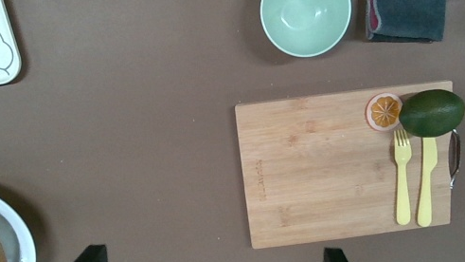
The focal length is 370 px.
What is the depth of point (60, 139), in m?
0.560
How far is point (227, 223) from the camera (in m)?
0.596
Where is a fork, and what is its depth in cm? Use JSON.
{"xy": [402, 140], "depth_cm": 55.5}
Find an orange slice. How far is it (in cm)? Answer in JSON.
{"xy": [384, 106], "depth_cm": 54.6}
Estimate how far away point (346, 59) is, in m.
0.545
